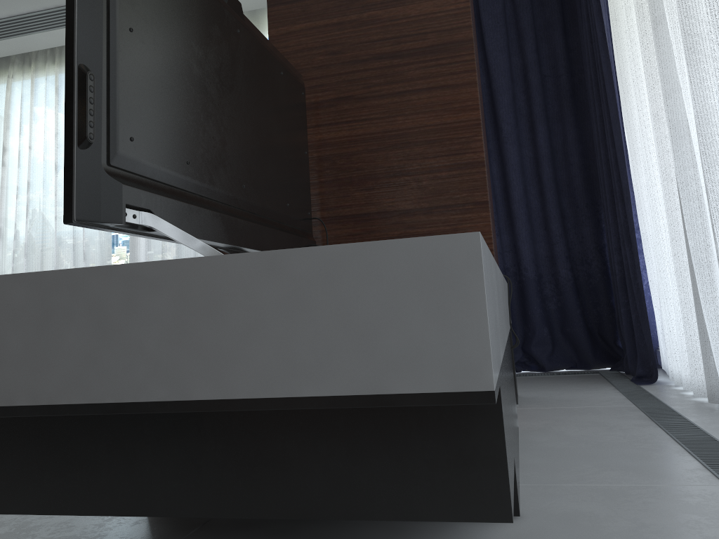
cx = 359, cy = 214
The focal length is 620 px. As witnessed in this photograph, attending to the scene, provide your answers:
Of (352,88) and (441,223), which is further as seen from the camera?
(352,88)

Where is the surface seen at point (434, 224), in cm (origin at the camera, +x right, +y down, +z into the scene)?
(27, 4, 220)

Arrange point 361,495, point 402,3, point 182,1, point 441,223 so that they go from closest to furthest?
point 361,495
point 182,1
point 441,223
point 402,3

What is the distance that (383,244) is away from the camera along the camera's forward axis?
2.54ft

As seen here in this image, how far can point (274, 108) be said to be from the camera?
1.88 m

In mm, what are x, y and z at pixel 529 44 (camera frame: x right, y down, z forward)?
(1053, -1054, 3851)

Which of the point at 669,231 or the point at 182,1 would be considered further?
the point at 669,231

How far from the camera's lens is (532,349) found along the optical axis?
142 inches

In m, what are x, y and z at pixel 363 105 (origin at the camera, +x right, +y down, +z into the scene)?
(0.01, -0.41, 2.32)

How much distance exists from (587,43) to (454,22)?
1561mm

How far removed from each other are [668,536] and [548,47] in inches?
130

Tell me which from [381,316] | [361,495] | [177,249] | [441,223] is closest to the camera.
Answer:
[381,316]

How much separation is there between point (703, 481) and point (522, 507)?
437mm

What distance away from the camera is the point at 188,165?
1.33 meters

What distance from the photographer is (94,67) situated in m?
1.08

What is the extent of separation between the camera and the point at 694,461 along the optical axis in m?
1.53

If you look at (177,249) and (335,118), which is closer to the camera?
(335,118)

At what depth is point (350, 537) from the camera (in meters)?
1.17

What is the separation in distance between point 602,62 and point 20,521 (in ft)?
10.0

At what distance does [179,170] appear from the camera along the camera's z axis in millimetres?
1293

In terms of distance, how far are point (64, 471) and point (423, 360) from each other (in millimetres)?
688

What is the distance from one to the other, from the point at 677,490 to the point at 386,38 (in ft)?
5.62

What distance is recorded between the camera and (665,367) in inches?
115
